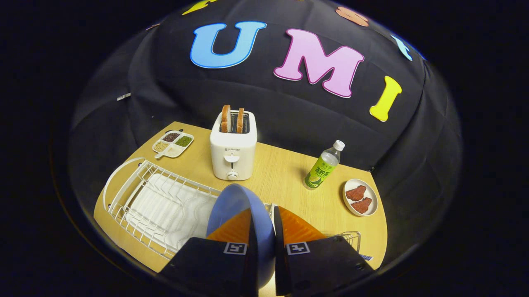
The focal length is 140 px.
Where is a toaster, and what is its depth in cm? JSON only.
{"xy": [232, 144], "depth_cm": 29.8}
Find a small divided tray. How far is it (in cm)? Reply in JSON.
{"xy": [170, 145], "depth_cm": 41.3}
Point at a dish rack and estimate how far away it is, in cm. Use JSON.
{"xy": [160, 206], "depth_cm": 24.8}
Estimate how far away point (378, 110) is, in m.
0.469
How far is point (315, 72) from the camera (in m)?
0.393
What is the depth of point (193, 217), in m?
0.263
